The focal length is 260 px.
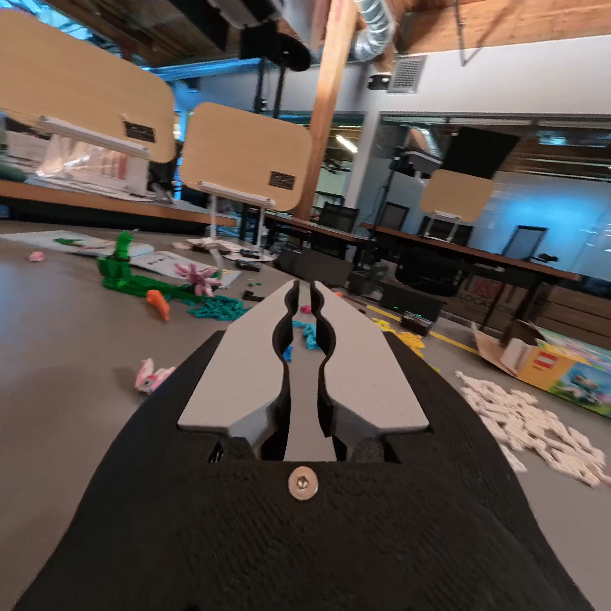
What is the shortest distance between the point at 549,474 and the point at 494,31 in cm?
449.7

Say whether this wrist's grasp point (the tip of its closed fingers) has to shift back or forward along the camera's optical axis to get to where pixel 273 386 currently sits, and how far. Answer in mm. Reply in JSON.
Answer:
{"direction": "back", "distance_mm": 79}

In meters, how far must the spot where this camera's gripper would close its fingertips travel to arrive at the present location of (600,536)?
0.27

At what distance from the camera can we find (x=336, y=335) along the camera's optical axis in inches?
3.70

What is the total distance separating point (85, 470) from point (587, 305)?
13.907 ft

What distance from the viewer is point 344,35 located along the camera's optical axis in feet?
8.46

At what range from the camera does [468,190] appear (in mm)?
1447

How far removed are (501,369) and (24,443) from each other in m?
0.56

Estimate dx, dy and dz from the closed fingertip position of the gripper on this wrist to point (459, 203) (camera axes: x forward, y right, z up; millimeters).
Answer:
(1335, 895, 579)

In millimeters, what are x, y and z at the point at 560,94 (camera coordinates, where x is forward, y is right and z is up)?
(2672, 2662, 2195)

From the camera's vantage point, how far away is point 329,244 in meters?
2.07

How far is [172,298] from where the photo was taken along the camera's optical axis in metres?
0.37

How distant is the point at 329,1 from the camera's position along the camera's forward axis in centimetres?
268.5

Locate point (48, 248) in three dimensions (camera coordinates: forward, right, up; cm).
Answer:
(43.5, -43.5, 9.7)

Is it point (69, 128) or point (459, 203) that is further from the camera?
point (459, 203)

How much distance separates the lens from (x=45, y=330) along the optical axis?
24.1cm

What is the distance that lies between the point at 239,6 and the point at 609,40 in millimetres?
3917

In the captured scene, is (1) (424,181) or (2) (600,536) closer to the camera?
(2) (600,536)

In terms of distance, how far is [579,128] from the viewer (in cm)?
272.8

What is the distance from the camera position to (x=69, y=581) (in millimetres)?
41

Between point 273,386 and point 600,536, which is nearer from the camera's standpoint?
point 273,386

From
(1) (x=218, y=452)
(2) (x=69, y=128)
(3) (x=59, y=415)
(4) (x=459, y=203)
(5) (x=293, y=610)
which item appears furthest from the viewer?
(4) (x=459, y=203)

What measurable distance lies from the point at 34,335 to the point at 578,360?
639mm

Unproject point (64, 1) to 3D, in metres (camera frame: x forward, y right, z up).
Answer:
(4.065, -3.822, 4.816)

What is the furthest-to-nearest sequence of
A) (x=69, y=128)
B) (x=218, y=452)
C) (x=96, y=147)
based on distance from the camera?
(x=96, y=147)
(x=69, y=128)
(x=218, y=452)

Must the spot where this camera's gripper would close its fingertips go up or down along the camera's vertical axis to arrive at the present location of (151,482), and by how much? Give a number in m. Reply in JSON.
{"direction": "down", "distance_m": 0.051}

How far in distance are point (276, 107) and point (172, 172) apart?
4.306 feet
